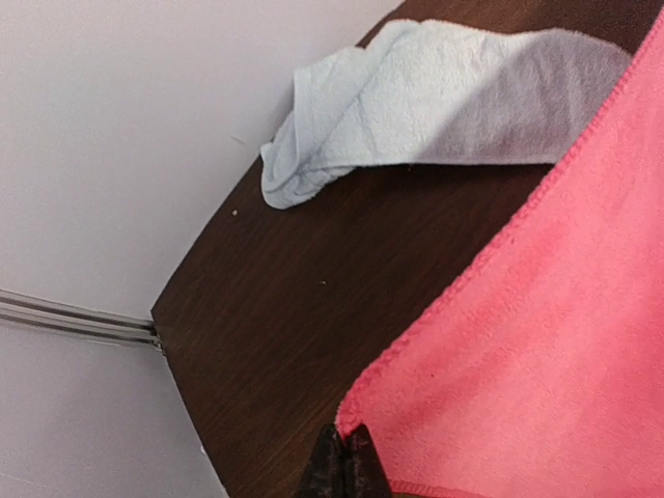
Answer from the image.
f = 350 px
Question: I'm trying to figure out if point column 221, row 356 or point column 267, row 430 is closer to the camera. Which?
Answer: point column 267, row 430

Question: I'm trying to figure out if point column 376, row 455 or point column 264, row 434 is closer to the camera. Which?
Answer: point column 376, row 455

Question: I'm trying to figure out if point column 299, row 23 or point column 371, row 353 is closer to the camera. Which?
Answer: point column 371, row 353

